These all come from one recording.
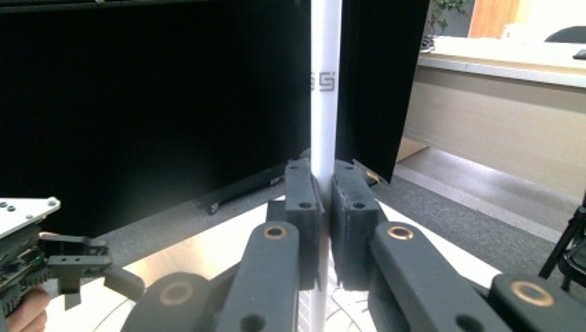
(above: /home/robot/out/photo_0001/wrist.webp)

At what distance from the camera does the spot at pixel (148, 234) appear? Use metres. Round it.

1.5m

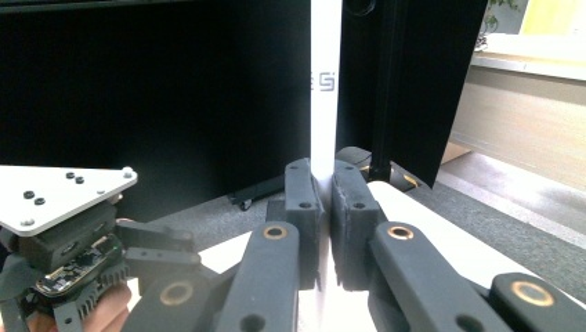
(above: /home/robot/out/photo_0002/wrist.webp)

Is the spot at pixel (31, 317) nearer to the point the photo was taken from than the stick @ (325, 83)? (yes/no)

no

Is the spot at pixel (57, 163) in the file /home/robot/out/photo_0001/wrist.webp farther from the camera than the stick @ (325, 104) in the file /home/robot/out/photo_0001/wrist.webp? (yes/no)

yes

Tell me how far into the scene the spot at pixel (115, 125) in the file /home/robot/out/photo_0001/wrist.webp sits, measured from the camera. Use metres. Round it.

1.2m

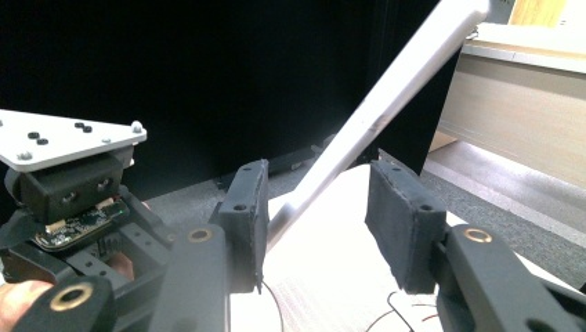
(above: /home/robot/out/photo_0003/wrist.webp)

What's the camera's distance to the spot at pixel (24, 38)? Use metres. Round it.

0.9m

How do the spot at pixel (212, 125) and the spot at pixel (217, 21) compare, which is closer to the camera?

the spot at pixel (217, 21)

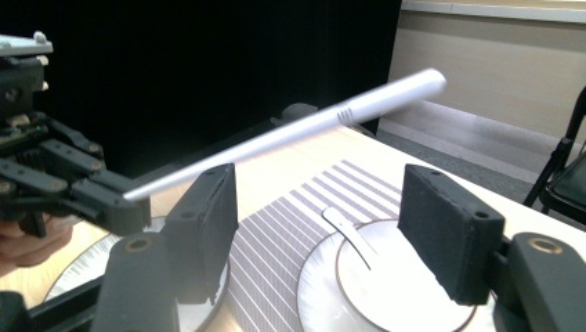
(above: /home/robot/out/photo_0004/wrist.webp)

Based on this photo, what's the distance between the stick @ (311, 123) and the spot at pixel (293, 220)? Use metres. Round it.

0.3m

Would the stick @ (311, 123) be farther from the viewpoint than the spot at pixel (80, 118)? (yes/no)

no

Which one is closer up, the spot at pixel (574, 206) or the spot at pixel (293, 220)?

the spot at pixel (293, 220)

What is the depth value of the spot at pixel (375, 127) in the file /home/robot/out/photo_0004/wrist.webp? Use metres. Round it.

1.5m

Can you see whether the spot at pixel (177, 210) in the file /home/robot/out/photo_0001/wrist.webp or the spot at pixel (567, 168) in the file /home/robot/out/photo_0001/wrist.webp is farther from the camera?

the spot at pixel (177, 210) in the file /home/robot/out/photo_0001/wrist.webp

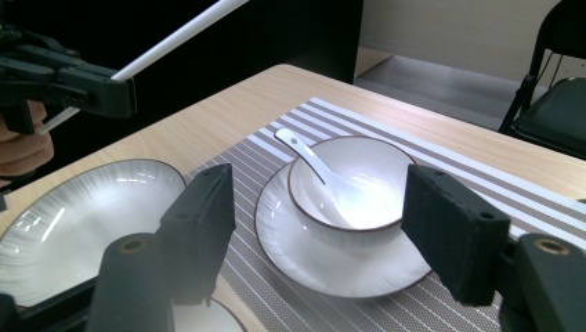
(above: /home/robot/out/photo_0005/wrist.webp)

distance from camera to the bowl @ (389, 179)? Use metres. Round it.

0.3m

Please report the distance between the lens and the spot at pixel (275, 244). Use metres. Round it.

0.3m

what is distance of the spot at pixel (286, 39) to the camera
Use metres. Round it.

1.5m

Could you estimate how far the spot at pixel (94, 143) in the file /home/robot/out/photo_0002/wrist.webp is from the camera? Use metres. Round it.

1.1m

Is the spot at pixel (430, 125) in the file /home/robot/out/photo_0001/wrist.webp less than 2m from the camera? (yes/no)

yes

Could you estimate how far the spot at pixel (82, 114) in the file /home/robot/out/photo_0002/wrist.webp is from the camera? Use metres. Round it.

1.1m

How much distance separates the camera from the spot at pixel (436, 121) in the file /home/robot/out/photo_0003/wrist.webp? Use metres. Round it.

1.3m

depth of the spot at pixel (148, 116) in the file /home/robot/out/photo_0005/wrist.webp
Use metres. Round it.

1.4m

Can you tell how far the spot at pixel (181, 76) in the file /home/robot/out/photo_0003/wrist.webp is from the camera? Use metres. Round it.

1.2m

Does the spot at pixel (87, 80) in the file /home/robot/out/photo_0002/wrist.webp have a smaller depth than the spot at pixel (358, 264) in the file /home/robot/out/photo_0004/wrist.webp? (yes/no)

no

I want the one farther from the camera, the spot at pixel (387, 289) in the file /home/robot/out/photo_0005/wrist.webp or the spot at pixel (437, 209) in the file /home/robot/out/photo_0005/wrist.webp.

the spot at pixel (387, 289) in the file /home/robot/out/photo_0005/wrist.webp

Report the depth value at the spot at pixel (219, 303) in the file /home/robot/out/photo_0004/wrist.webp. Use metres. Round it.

0.3m

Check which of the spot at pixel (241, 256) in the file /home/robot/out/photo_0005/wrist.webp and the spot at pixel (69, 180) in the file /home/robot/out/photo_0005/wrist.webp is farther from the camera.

the spot at pixel (69, 180) in the file /home/robot/out/photo_0005/wrist.webp

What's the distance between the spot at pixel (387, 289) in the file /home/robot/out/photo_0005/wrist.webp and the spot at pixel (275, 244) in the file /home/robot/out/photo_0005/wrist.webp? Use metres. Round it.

0.1m

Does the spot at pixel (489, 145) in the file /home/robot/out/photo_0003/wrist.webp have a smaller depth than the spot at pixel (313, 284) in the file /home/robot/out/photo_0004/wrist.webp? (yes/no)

no

